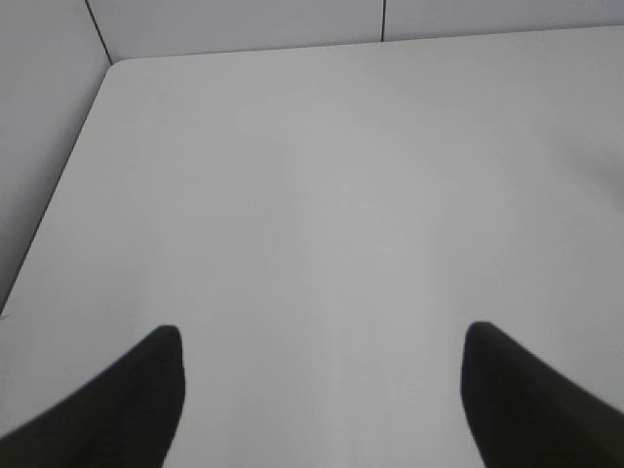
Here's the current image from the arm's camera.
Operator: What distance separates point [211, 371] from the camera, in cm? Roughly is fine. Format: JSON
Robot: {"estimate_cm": 38}
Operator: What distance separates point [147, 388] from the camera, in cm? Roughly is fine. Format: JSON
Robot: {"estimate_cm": 10}
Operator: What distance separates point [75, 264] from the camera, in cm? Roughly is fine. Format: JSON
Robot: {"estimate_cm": 47}
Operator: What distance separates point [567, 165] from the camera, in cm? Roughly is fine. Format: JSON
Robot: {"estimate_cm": 51}
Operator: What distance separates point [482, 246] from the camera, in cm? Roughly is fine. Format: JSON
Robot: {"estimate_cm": 45}
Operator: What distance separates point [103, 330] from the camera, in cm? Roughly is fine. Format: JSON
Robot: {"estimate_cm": 42}
